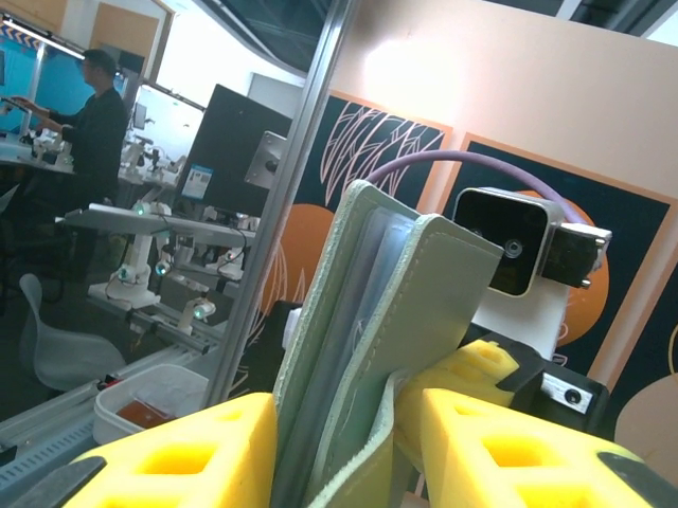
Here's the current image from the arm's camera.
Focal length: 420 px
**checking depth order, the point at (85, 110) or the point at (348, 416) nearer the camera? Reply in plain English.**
That's the point at (348, 416).

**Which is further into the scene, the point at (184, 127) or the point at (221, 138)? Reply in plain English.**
The point at (184, 127) is the more distant one.

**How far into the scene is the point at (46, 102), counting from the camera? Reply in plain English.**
152.0 inches, roughly.

